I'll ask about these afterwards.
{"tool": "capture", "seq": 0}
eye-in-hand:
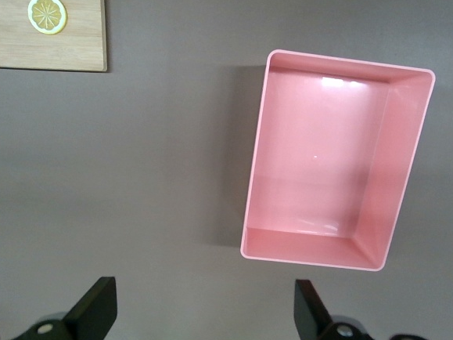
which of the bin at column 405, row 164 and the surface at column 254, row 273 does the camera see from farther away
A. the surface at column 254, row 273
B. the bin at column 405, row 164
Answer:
A.
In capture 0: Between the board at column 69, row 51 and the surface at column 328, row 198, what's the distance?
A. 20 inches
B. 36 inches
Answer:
A.
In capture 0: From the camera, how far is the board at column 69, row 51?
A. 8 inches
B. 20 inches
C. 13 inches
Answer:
B.
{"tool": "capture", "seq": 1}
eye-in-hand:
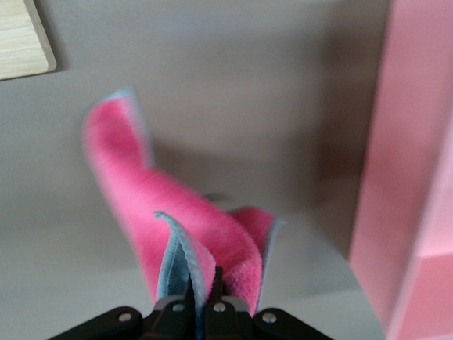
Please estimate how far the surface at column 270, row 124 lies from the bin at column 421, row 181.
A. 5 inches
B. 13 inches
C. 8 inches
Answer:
A.
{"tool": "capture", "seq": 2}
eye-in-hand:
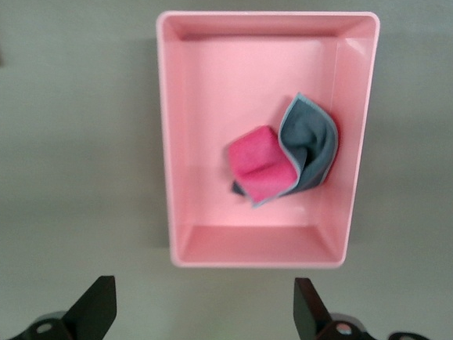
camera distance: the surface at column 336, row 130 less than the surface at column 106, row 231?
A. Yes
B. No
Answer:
A.
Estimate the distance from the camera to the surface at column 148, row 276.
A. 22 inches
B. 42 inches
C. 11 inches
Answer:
A.
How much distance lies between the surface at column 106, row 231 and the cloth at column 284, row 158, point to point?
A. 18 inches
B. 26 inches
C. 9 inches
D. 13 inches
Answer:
D.
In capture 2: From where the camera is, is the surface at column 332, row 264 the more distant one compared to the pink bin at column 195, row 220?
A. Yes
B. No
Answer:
B.
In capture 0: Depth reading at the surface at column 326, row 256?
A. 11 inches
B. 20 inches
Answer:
B.
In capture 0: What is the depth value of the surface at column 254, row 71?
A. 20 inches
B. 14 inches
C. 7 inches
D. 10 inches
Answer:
A.
